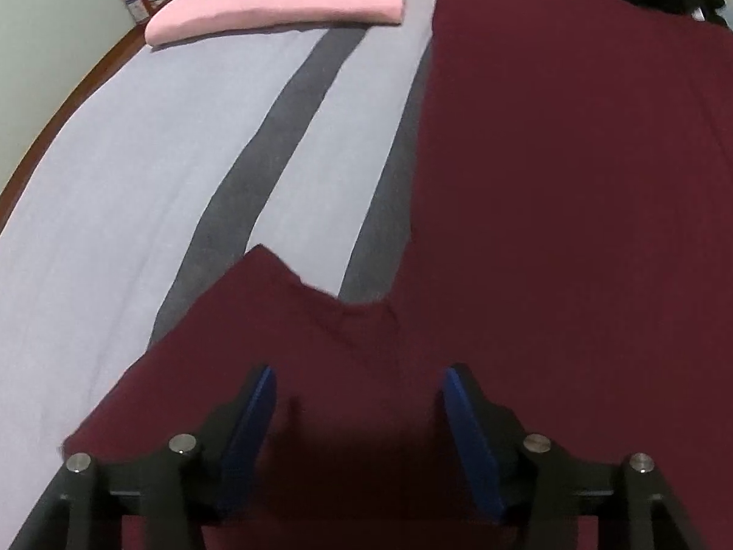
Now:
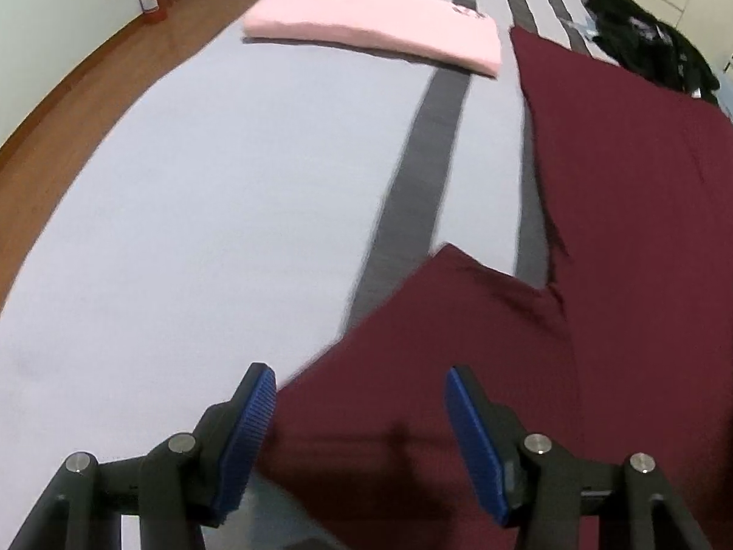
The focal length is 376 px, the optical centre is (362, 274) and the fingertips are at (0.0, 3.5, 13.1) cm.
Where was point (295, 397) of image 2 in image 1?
[100, 421]
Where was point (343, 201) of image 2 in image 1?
[174, 209]
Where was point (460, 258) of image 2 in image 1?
[267, 264]
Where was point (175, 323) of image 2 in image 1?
[47, 341]
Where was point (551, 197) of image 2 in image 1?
[423, 163]
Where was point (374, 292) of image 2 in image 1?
[176, 310]
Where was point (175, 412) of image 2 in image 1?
[50, 421]
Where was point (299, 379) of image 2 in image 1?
[104, 405]
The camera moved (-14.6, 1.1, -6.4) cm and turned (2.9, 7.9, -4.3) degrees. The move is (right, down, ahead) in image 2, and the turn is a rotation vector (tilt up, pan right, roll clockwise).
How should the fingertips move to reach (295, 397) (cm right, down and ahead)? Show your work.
Match in image 1: (100, 421)
Lens distortion: too large to triangulate
Depth ≈ 20.8 cm
Right of the camera ≈ -3.9 cm
Down from the camera ≈ 7.1 cm
Offset = (right, down, depth) − fingertips = (-3.9, 7.1, 20.8) − (0.0, 3.5, 13.1) = (-3.9, 3.6, 7.7) cm
Between the fingers? no
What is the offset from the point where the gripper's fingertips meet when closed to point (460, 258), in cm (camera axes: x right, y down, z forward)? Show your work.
Match in image 1: (267, 264)
Lens distortion: small
Without the rotation = (267, 264) rotated by (-2.9, -7.9, 4.3) degrees = (210, 274)
Parallax in x = 210 − 460 = -250 px
Pixels from centre = 210 − 362 = -152 px
Depth = (focal length × move right − pixels from centre × move ahead) ÷ parallax = (376 × (-14.6) − (-152) × (-6.4)) ÷ (-250) = (-5489.6 − 972.8) ÷ (-250) = -6462.4 ÷ (-250) = 25.8 cm
Right of the camera = (x − centre x) × depth ÷ focal length = (460 − 362) × 25.8 ÷ 376 = 6.7 cm
Down from the camera = (y − centre y) × depth ÷ focal length = (258 − 274) × 25.8 ÷ 376 = -1.1 cm
Offset = (right, down, depth) − fingertips = (6.7, -1.1, 25.8) − (0.0, 3.5, 13.1) = (6.7, -4.6, 12.7) cm
Between the fingers? no
